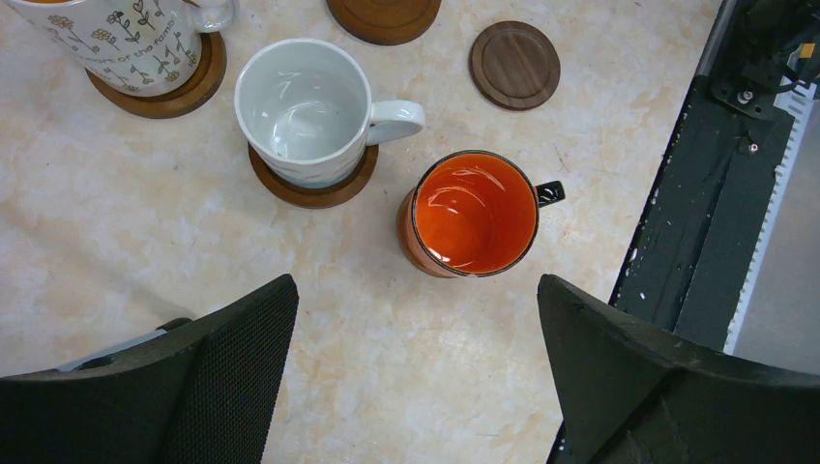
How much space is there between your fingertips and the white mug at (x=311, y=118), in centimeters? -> 25.4cm
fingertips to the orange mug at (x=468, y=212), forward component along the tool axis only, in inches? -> 6.7in
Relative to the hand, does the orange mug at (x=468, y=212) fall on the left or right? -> Right
